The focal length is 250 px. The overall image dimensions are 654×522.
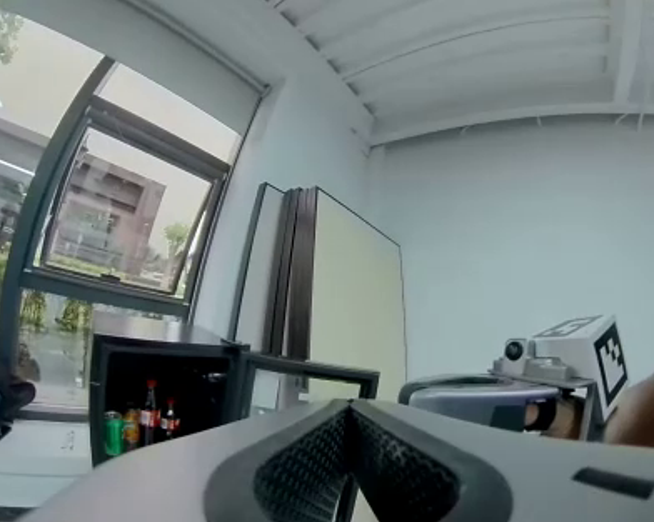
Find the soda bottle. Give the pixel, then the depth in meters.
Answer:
(152, 412), 0.559 meters

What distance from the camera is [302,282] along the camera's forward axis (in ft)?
3.55

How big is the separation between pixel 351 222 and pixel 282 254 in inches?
16.38

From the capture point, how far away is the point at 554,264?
112.4 centimetres

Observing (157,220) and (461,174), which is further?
(461,174)

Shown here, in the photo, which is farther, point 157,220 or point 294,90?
point 294,90

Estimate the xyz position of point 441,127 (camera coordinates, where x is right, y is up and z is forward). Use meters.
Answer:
(0.866, 1.056, 1.719)

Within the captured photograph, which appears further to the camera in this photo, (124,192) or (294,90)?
(294,90)

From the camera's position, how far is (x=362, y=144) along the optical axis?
212.0 centimetres

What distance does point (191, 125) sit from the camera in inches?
52.59

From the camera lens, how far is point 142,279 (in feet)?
4.01

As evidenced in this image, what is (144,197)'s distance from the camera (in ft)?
4.00

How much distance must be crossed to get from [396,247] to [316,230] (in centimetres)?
80.0

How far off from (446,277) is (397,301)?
35.8 centimetres

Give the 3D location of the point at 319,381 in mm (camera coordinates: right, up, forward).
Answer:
(-23, -317, 617)

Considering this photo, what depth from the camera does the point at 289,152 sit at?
1526 mm

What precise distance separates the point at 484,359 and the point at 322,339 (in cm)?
99.6

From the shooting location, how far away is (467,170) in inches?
63.84
